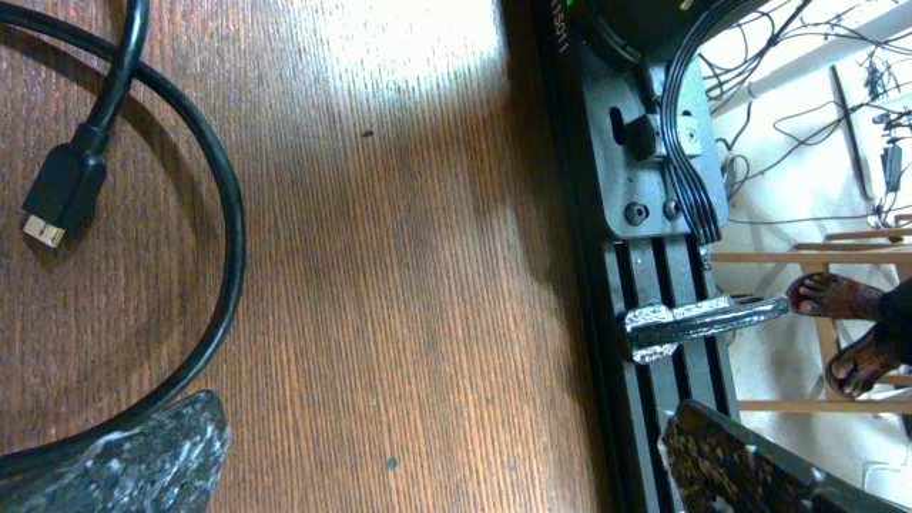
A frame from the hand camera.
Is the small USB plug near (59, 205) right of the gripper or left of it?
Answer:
left
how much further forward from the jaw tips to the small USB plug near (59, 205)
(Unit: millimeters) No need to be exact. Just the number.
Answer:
49
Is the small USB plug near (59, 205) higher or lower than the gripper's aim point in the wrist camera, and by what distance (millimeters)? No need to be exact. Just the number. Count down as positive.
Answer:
-29
